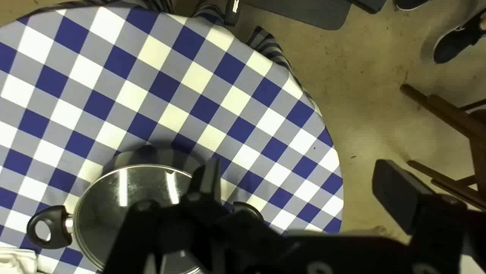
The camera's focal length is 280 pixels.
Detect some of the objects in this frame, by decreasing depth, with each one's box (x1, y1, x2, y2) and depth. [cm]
- black shoe: [434, 8, 486, 64]; 118.3 cm
- black cooking pot: [27, 145, 201, 274]; 52.7 cm
- blue checkered tablecloth: [0, 3, 344, 274]; 47.0 cm

